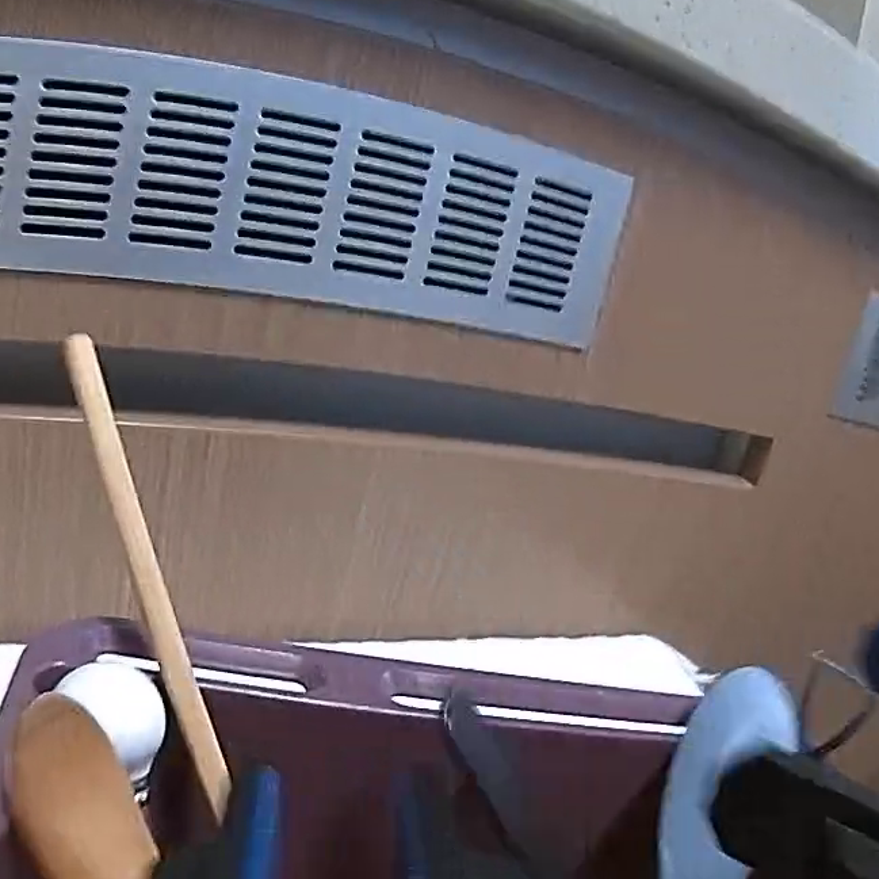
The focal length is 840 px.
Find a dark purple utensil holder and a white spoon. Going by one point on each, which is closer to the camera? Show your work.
Dark purple utensil holder: pixel (543, 718), depth: about 17.1 cm
White spoon: pixel (117, 704), depth: about 14.0 cm
Compare the depths: 14.0 < 17.1
Closer: white spoon
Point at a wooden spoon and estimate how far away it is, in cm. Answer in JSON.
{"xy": [76, 813], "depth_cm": 11.5}
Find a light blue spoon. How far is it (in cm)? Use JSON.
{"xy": [694, 832], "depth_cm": 15.9}
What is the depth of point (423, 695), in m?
0.171
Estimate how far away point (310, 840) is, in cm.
17.1
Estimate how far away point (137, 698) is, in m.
0.143
